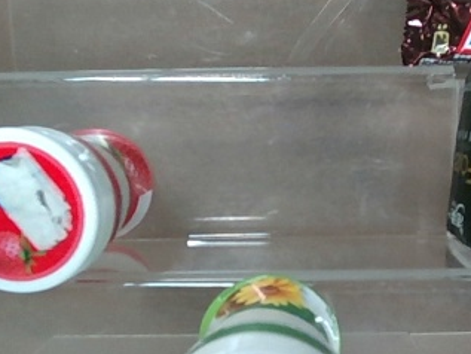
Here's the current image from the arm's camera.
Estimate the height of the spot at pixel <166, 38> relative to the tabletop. 0.000 m
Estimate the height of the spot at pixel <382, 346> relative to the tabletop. 0.128 m
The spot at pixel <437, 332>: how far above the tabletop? 0.132 m
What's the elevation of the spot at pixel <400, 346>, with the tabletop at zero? 0.126 m
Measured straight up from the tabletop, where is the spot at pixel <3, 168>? 0.171 m
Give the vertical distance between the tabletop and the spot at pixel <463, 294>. 0.134 m
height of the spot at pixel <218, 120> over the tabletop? 0.017 m
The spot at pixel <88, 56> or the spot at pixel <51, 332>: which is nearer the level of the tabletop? The spot at pixel <88, 56>
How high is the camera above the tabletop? 0.353 m
